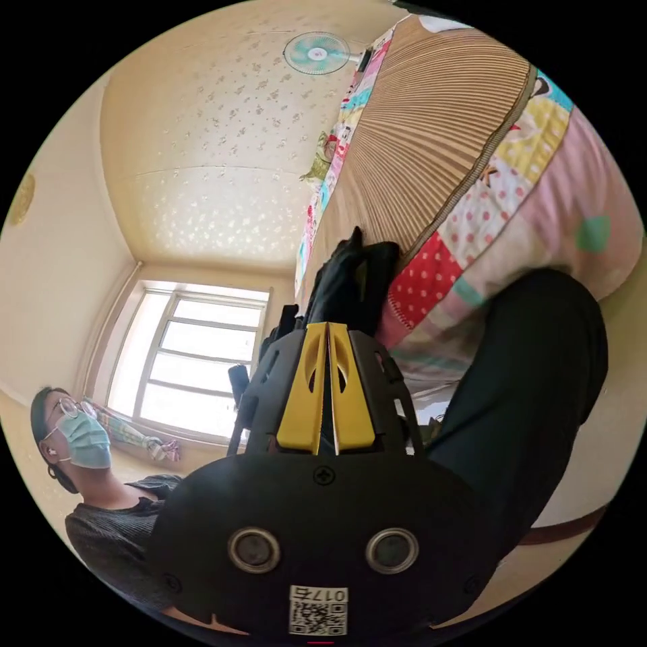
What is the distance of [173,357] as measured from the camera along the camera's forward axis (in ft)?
7.254

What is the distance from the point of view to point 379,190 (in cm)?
40.6

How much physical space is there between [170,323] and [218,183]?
2.172 m

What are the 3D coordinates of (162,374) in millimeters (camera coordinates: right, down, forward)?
(-2292, 617, 2054)

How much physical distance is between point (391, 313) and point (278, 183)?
2.195 meters

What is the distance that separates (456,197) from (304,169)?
2084 millimetres

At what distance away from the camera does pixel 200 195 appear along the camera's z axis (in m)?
1.669

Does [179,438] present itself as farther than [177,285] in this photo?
No

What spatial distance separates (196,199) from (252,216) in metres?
0.793

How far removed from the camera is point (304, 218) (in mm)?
2104

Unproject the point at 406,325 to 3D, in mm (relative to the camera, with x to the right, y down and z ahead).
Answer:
(140, -9, 298)

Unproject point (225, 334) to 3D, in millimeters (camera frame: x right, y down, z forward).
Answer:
(-1463, 56, 2592)

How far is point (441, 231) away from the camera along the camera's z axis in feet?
0.670

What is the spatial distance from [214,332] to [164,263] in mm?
1703

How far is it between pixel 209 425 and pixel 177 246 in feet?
8.783

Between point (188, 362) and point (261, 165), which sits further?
point (188, 362)

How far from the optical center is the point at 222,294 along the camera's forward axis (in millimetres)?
2789

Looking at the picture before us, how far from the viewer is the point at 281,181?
1667 mm

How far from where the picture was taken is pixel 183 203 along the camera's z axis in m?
1.702

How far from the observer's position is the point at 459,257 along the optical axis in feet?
0.599
